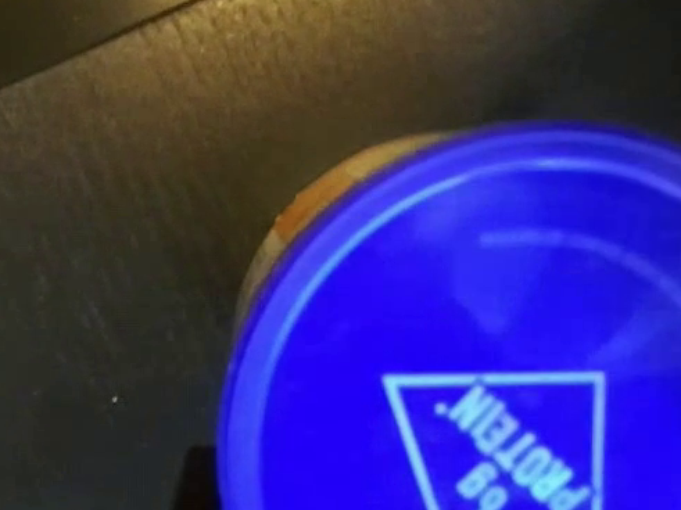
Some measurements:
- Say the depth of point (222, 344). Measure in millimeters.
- 262 millimetres
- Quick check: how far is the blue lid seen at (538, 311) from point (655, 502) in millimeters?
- 32 millimetres
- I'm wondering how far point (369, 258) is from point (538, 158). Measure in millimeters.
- 25 millimetres
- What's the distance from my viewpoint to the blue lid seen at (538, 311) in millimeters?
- 137 millimetres
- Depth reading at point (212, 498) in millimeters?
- 136 millimetres
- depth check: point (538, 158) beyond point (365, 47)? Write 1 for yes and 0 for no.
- 0
